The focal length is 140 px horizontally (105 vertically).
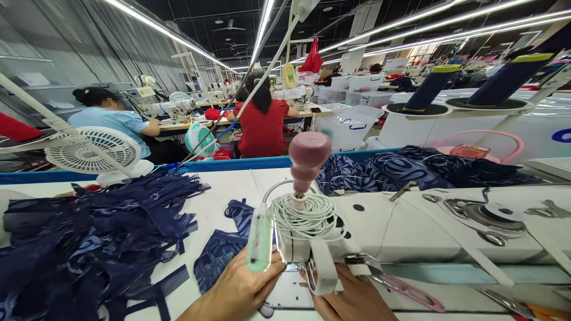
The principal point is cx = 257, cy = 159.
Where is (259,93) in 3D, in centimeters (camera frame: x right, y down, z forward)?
(1.4, -53.5, 85.9)

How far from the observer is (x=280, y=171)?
549mm

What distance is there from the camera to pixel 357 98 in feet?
9.31

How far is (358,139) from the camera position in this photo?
147.8 centimetres

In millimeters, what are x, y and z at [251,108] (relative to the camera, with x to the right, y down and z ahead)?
(-35, -446, 923)

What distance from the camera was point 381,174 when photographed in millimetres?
366

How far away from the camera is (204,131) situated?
1158mm

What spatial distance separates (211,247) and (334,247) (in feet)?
0.90

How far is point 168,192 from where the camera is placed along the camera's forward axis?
1.442 feet

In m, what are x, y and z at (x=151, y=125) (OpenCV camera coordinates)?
(-0.797, -0.344, 1.066)

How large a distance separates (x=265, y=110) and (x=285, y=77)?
0.62 m

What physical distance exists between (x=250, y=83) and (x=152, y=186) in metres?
0.92

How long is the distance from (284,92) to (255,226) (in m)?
1.41

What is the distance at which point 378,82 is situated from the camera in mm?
2596

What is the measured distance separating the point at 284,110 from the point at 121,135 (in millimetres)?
871

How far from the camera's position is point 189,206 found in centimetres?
42.6

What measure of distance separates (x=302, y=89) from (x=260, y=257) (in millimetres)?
1470

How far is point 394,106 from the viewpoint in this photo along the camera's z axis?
36.5cm
